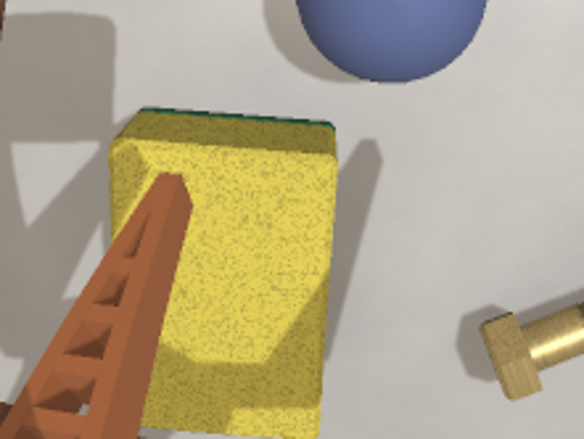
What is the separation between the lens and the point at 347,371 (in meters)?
0.290

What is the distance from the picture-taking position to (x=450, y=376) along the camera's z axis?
291 millimetres

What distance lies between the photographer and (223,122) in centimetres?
23.8

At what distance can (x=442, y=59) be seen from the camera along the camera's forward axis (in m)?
0.195

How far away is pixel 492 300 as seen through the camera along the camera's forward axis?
0.906 ft

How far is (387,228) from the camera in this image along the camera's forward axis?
0.871 ft

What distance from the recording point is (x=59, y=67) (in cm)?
24.7
